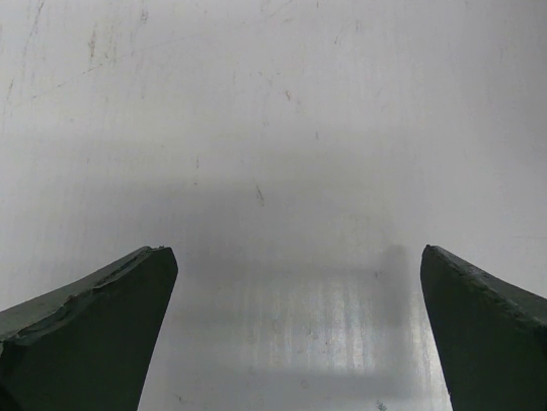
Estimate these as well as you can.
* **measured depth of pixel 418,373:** 162 millimetres
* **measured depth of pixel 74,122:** 194 millimetres
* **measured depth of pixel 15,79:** 200 millimetres
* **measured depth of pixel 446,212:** 178 millimetres
